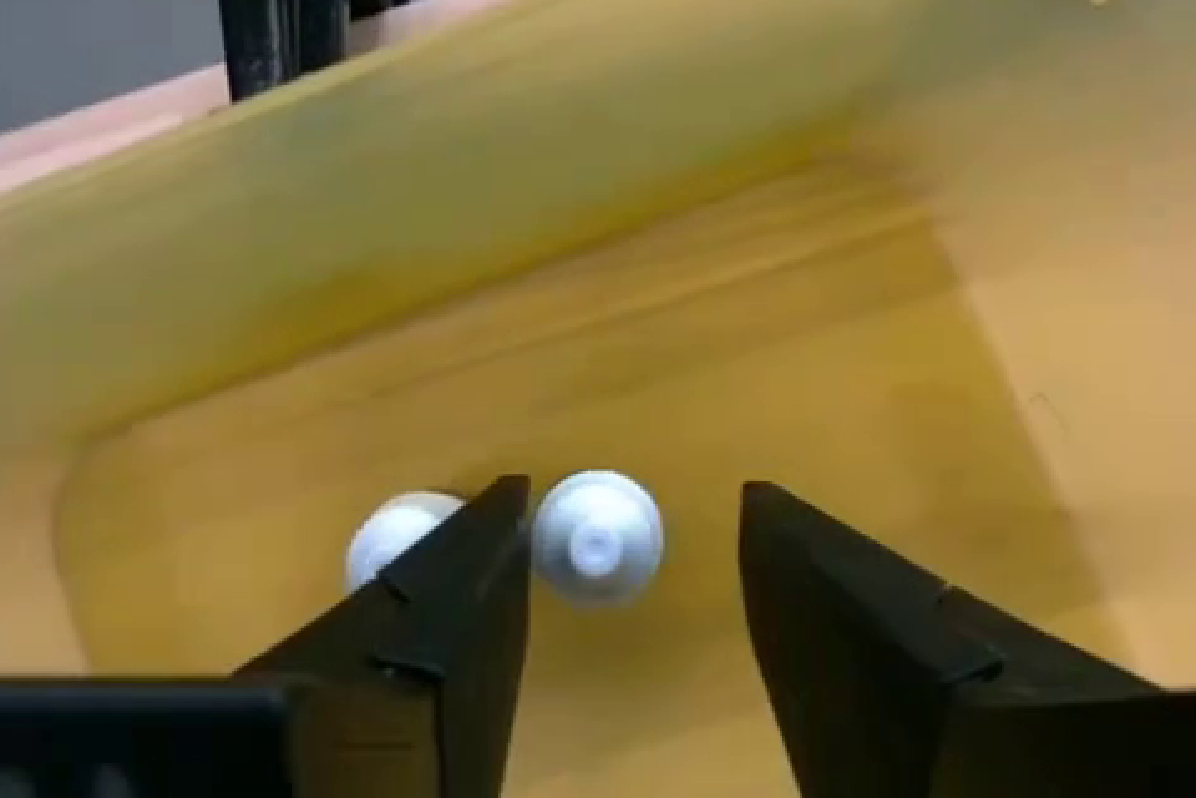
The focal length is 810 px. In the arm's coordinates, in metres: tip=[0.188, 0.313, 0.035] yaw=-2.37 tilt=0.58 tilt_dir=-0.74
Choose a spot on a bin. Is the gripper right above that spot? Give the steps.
Bin: at (1070, 300)
Spot straight below the gripper: (643, 531)
Gap right in the picture ≈ 0.074 m
Gap up in the picture ≈ 0.039 m
Picture right, in the arm's axes = (cos(yaw), sin(yaw)) = (cos(-2.37), sin(-2.37)) = (-0.717, -0.697)
Picture up, in the arm's axes = (-sin(yaw), cos(yaw)) = (0.697, -0.717)
Move = gap right × picture right + gap up × picture up = 0.074 × (-0.717, -0.697) + 0.039 × (0.697, -0.717) = (-0.026, -0.080) m
Goal = tip + move = (0.188, 0.313) + (-0.026, -0.080) = (0.162, 0.233) m
Distance to move = √((-0.026)² + (-0.080)²) = 0.084 m
Lined up (within 0.02 m)? 0.084 ≥ 0.02, so no
